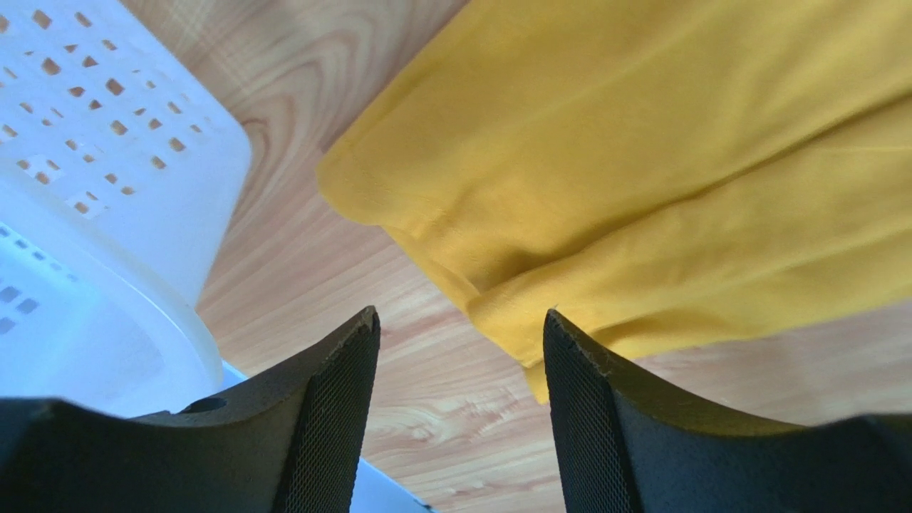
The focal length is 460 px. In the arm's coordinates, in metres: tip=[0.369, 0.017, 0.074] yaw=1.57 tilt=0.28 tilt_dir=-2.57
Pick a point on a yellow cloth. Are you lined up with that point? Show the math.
Yellow cloth: at (625, 161)
Going straight down, the gripper lands at: (484, 220)
Error right in the image: about 0.052 m
Error up in the image: about 0.031 m
Image right, in the arm's axes = (cos(yaw), sin(yaw)) = (cos(1.57), sin(1.57)) = (0.001, 1.000)
Image up, in the arm's axes = (-sin(yaw), cos(yaw)) = (-1.000, 0.001)
Move = error right * image right + error up * image up = 0.052 * (0.001, 1.000) + 0.031 * (-1.000, 0.001) = (-0.031, 0.052) m
Goal = tip + move = (0.369, 0.017) + (-0.031, 0.052) = (0.338, 0.069) m
Distance to move = sqrt((-0.031)^2 + 0.052^2) = 0.061 m
Lined up (within 0.02 m)? 0.061 >= 0.02, so no
